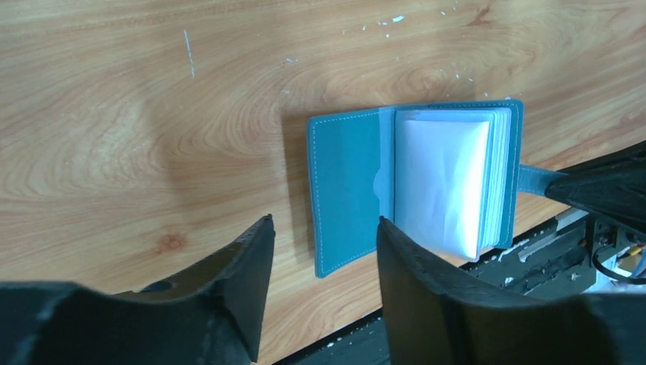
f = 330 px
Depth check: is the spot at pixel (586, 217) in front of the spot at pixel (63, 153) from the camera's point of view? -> No.
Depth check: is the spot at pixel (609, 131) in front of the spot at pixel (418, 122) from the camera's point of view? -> No.
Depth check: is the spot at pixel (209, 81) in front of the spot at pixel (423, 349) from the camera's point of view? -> No.
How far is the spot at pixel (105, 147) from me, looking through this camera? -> Approximately 16 centimeters.
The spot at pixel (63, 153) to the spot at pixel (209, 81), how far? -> Approximately 8 centimeters.
